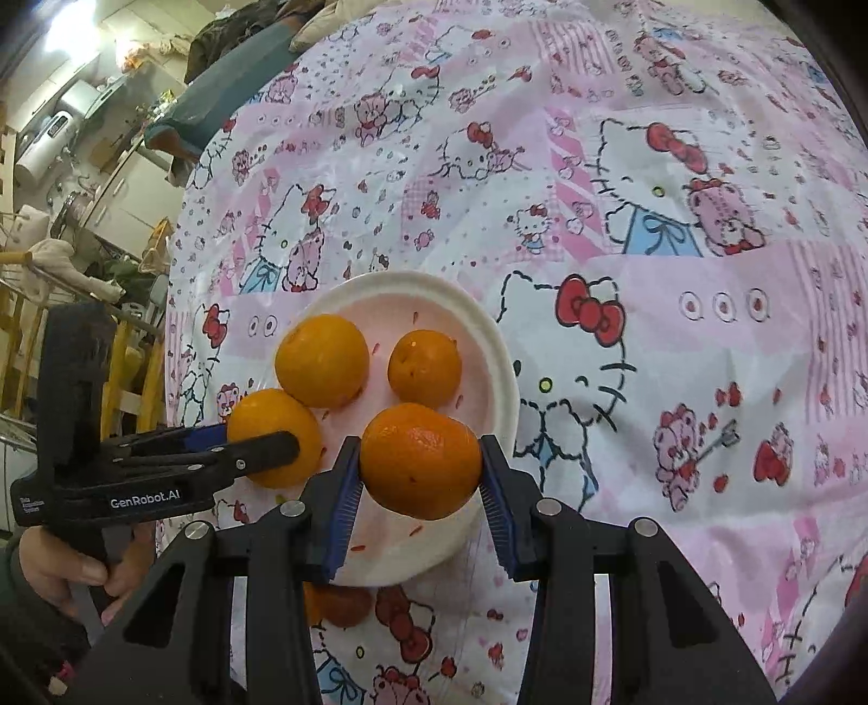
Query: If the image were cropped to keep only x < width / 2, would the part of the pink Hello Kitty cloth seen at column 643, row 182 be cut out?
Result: Yes.
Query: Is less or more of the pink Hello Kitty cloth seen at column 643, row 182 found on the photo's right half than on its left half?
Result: More.
